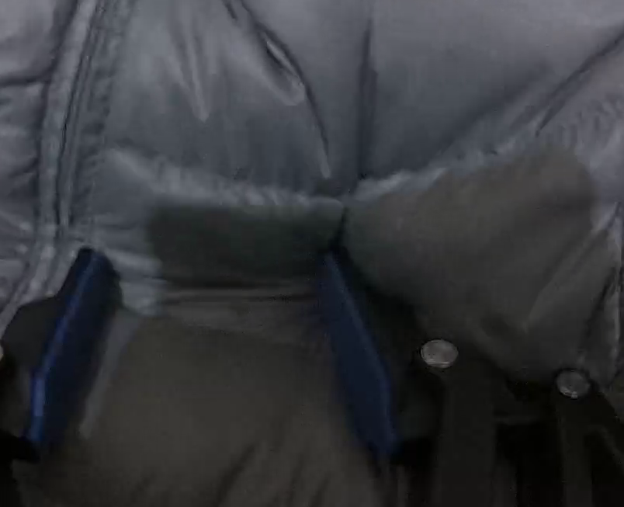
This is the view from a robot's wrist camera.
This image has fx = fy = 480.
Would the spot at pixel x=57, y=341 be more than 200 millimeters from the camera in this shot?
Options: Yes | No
No
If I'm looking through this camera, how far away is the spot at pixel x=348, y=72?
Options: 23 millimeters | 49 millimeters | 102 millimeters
102 millimeters
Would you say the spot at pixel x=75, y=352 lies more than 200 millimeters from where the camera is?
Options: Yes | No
No
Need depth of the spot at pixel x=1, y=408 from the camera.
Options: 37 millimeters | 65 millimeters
65 millimeters
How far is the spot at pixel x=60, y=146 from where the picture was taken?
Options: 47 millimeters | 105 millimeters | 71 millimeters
105 millimeters
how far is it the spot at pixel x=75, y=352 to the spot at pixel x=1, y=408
23 millimeters.
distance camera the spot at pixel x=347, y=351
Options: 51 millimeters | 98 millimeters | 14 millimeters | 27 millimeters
98 millimeters
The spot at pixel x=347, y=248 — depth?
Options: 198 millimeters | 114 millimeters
114 millimeters
